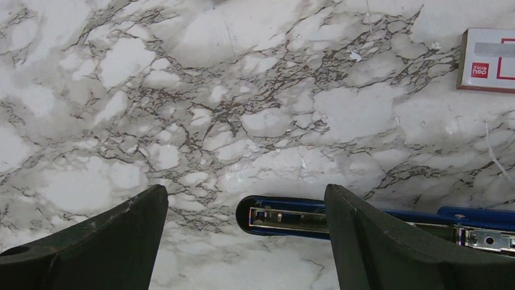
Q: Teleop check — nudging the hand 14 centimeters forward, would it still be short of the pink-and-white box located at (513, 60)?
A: No
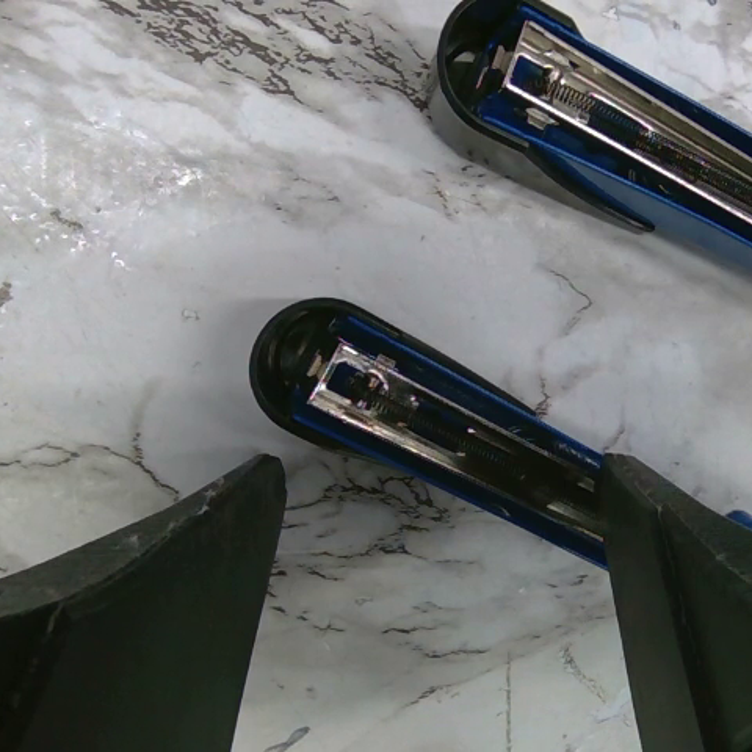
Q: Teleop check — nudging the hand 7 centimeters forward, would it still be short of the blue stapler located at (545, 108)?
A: No
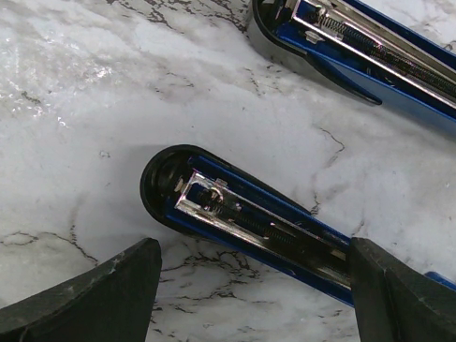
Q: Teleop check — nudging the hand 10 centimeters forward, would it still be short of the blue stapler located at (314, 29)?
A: No
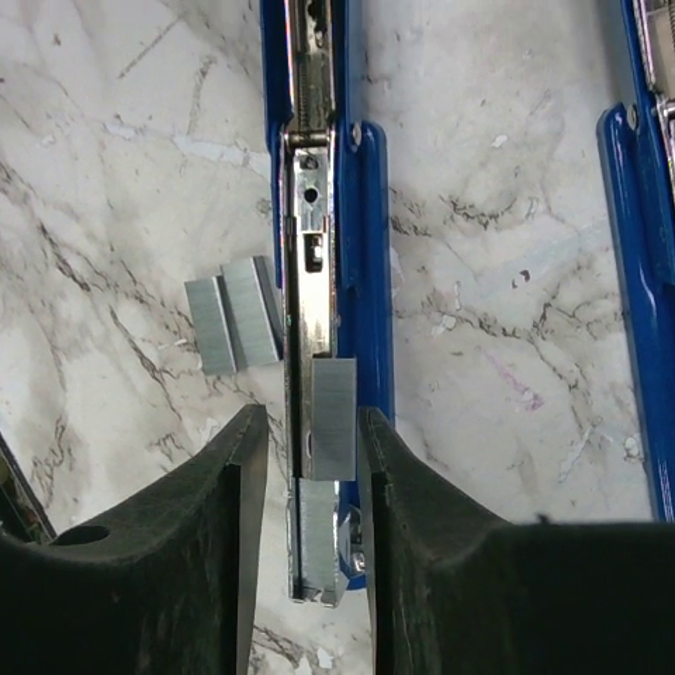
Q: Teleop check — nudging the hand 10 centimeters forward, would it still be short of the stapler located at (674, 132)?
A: No
